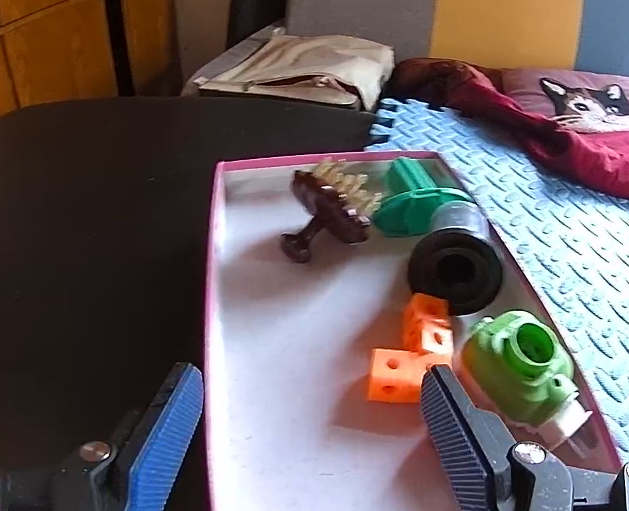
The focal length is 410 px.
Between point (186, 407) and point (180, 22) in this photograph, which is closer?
point (186, 407)

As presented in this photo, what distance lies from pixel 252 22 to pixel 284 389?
3.600 feet

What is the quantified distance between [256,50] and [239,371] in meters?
0.77

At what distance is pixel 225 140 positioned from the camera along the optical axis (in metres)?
0.45

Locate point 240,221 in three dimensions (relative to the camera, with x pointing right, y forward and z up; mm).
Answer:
(-56, 304, 25)

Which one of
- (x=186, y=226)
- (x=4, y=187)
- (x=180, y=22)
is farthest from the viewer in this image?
(x=180, y=22)

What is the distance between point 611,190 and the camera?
36.9 cm

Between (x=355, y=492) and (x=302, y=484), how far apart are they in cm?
2.5

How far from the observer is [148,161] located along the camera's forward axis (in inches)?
16.52

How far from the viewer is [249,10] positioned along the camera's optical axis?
996 millimetres

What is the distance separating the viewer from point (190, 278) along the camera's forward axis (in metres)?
0.29

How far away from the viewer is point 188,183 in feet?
1.26

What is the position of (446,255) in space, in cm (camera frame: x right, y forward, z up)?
(7.6, 22.5, 0.0)

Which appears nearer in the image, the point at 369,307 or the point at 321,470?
the point at 321,470

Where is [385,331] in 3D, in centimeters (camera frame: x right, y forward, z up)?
(4.1, 23.5, -4.4)

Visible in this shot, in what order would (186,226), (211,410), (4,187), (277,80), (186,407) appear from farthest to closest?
(277,80)
(4,187)
(186,226)
(211,410)
(186,407)

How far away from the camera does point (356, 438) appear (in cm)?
18.7

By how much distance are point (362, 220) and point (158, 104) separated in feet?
1.45

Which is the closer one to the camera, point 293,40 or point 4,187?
point 4,187

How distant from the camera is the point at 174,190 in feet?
1.23

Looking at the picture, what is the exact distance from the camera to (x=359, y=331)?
23.6 centimetres

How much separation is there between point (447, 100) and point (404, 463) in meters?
0.49

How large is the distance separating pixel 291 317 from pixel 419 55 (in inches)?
35.56
